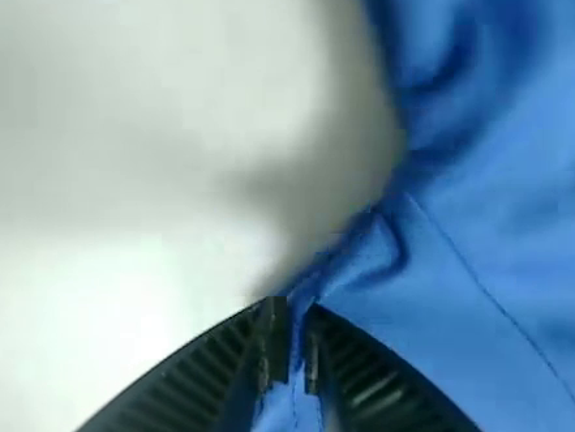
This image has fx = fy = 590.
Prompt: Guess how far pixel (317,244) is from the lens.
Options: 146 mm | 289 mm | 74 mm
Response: 146 mm

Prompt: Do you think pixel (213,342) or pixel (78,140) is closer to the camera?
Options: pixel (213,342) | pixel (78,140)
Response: pixel (213,342)

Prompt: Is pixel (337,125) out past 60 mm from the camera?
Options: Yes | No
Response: Yes

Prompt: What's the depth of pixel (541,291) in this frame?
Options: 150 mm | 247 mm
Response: 150 mm

